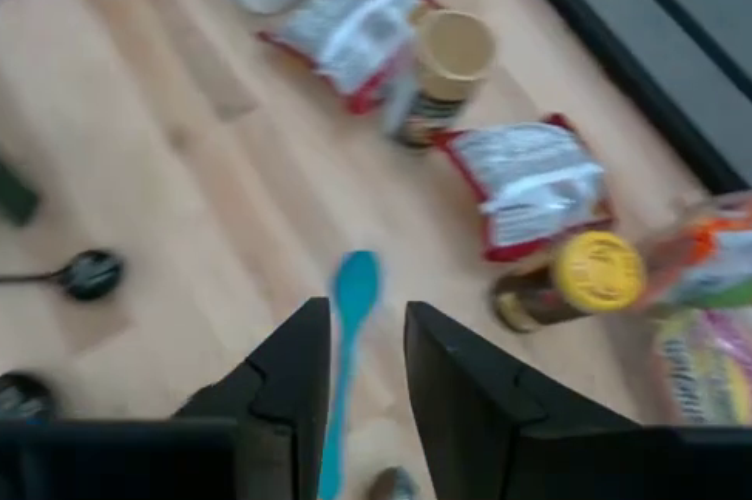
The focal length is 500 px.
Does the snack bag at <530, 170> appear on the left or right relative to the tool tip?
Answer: Right.
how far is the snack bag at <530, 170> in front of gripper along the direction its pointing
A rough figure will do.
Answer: 28 centimeters.
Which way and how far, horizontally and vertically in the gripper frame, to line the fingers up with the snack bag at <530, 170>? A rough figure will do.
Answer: Right by 15 centimeters, then down by 3 centimeters.
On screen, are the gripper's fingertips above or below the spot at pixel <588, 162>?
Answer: Below.
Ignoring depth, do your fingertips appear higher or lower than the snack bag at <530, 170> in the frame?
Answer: Lower.
